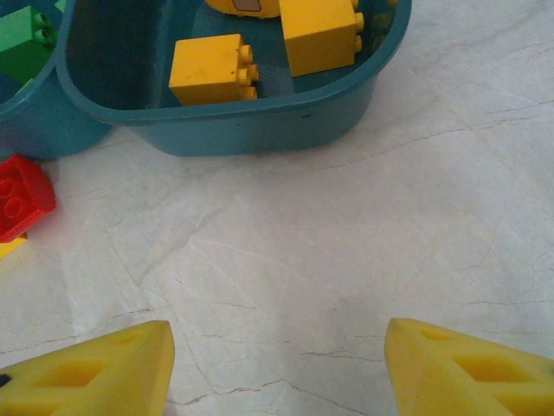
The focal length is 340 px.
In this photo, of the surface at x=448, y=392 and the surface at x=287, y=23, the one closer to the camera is the surface at x=448, y=392.
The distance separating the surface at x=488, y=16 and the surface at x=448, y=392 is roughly 0.222 metres.
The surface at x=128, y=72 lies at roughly 0.207 metres from the camera.
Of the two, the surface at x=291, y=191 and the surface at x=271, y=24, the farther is the surface at x=271, y=24.
